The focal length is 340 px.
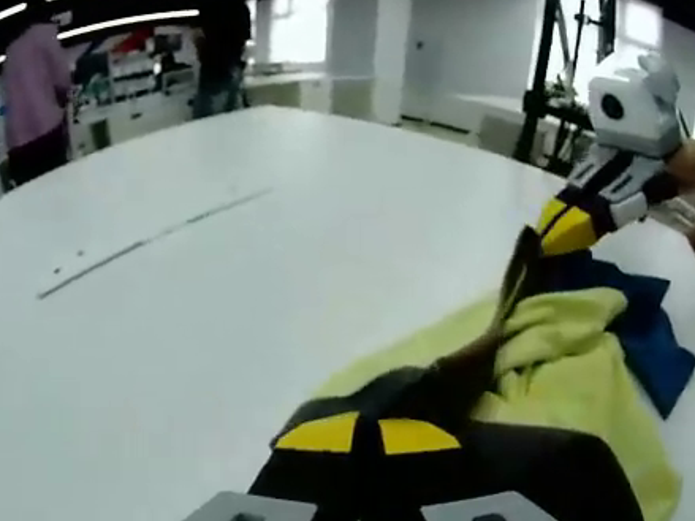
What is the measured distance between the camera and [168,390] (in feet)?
0.527

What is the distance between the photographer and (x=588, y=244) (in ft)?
0.664

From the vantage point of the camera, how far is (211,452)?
13.4 centimetres

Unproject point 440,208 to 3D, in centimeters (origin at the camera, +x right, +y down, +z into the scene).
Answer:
(10.6, -6.0, 36.9)

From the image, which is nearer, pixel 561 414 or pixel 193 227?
pixel 561 414

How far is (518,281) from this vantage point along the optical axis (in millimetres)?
194

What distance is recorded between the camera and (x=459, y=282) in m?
0.251

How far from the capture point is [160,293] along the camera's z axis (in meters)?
0.228

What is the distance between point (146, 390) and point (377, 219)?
25.8 cm

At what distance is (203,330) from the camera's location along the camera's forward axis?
201mm

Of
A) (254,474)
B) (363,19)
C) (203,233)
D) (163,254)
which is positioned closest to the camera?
(254,474)

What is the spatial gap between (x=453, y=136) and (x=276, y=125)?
395.8 centimetres

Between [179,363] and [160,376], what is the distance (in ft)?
0.048

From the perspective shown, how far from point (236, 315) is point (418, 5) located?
17.808 feet

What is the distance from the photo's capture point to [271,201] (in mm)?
364

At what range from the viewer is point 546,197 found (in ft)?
1.428

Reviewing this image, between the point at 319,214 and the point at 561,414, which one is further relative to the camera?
the point at 319,214

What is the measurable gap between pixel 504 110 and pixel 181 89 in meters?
2.142

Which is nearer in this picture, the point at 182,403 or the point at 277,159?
the point at 182,403

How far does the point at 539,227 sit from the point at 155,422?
0.954ft

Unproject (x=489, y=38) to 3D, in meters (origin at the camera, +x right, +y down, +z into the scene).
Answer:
(1.893, -3.069, 3.573)

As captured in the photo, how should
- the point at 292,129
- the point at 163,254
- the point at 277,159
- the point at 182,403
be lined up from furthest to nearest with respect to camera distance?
the point at 292,129 → the point at 277,159 → the point at 163,254 → the point at 182,403

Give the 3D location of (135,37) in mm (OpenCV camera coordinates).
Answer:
(-3295, -3431, 3518)
